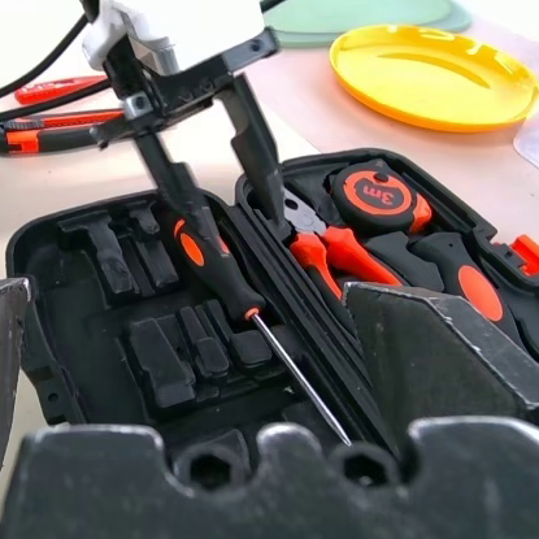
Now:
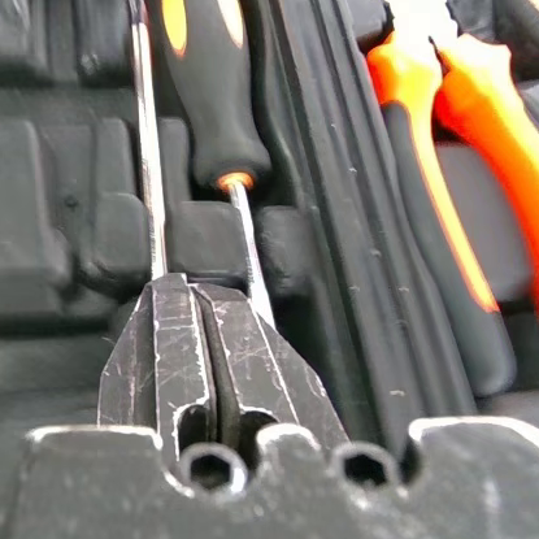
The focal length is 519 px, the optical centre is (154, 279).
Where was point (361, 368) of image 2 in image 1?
[338, 382]
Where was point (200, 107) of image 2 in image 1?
[223, 290]
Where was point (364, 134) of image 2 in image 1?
[301, 283]
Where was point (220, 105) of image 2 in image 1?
[232, 288]
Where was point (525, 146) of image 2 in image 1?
[373, 269]
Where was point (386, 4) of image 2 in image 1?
[289, 222]
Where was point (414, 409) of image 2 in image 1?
[367, 392]
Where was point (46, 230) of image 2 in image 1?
[180, 362]
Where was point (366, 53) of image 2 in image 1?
[288, 247]
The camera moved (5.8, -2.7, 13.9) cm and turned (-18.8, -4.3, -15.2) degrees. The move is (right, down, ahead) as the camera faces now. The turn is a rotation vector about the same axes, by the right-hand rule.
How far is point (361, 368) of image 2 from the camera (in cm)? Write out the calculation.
In image 1: (338, 382)
Lens distortion: small
Without the rotation = (338, 382) rotated by (18.8, 4.3, 15.2) degrees = (366, 262)
Shift in y = 262 - 368 = -106 px
Pixels from centre = 262 - 279 = -17 px
Depth = (focal length × move down - pixels from centre × move ahead) / shift = (519 × (-2.7) - (-17) × 13.9) / (-106) = (-1401.3 - (-236.3)) / (-106) = -1165 / (-106) = 11.0 cm
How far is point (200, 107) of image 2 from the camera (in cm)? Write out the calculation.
In image 1: (223, 290)
Lens distortion: small
Without the rotation = (223, 290) rotated by (18.8, 4.3, 15.2) degrees = (285, 140)
Shift in x = 285 - 200 = 85 px
Pixels from centre = 285 - 154 = 131 px
Depth = (focal length × move right - pixels from centre × move ahead) / shift = (519 × 5.8 - 131 × 13.9) / 85 = (3010.2 - 1820.9) / 85 = 1189.3 / 85 = 14.0 cm
